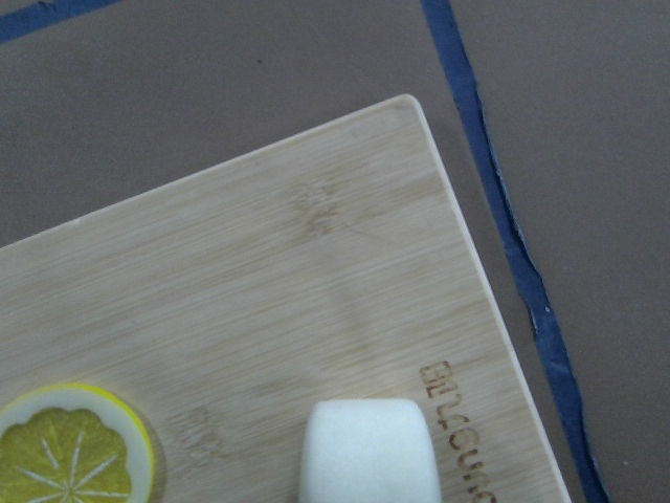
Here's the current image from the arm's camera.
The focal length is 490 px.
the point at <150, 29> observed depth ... 177mm
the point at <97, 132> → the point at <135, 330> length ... 74mm
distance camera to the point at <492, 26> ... 174mm
